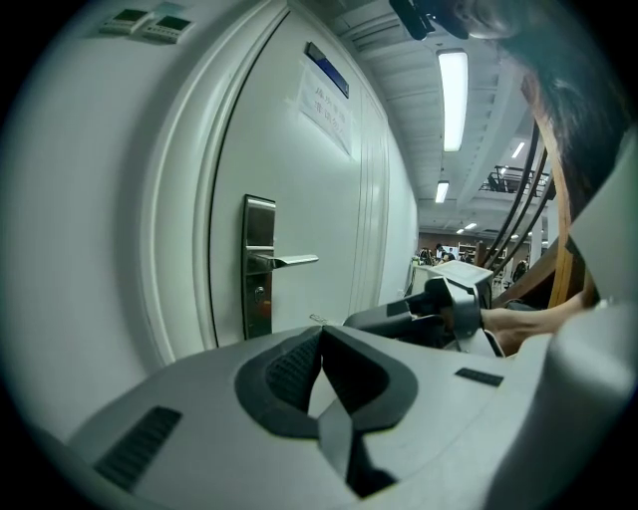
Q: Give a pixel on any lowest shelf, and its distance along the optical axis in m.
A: This photo doesn't show any lowest shelf.
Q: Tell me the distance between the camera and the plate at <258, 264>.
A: 0.290 m
